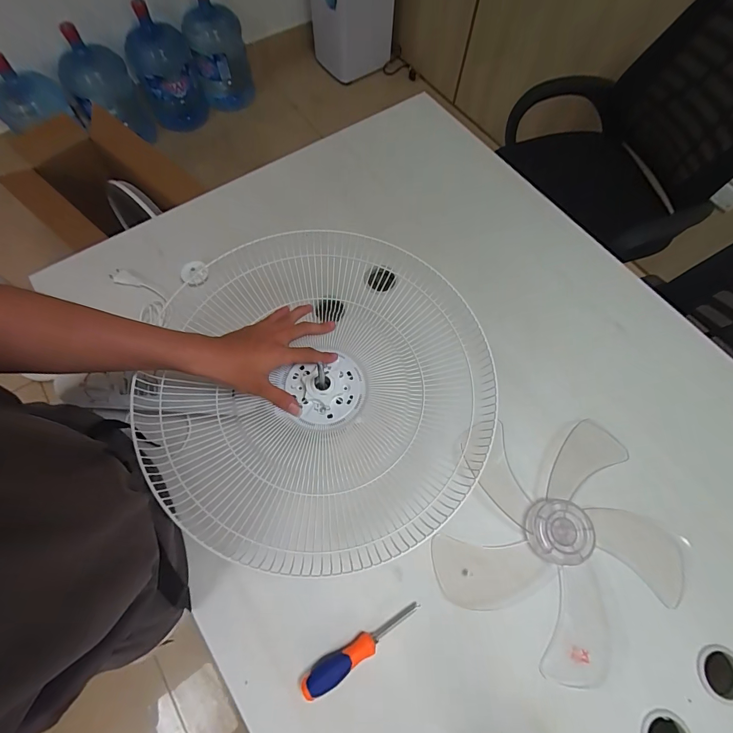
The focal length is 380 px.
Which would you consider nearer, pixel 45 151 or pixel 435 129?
pixel 435 129

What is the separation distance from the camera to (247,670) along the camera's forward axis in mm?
525

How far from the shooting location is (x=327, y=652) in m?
0.532

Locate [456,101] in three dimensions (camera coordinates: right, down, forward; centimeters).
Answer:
(47.7, -140.8, 203.9)

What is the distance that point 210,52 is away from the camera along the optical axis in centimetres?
153.2

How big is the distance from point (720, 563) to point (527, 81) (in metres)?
1.938

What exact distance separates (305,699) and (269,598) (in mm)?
133

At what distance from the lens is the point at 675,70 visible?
3.388ft

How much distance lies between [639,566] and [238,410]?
63.2cm

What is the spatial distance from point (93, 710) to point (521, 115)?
2.206 m

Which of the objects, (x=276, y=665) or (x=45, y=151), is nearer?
(x=276, y=665)

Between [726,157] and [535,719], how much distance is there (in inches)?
47.60

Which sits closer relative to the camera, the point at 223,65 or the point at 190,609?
the point at 190,609

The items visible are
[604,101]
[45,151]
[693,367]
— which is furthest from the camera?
[45,151]

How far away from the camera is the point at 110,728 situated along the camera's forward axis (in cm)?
113.6

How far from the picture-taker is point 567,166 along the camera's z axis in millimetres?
1381

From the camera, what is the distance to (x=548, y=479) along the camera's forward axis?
618 millimetres

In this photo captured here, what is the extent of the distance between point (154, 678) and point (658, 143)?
2340 millimetres

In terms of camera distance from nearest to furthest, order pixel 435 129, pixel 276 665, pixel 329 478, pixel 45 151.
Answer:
1. pixel 329 478
2. pixel 276 665
3. pixel 435 129
4. pixel 45 151

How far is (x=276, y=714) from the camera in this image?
0.508 m

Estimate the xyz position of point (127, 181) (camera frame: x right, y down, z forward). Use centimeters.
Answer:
(-73.0, -56.4, 117.4)

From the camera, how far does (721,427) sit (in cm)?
65.1

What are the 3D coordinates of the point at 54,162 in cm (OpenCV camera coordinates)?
(-112.5, -73.5, 138.4)
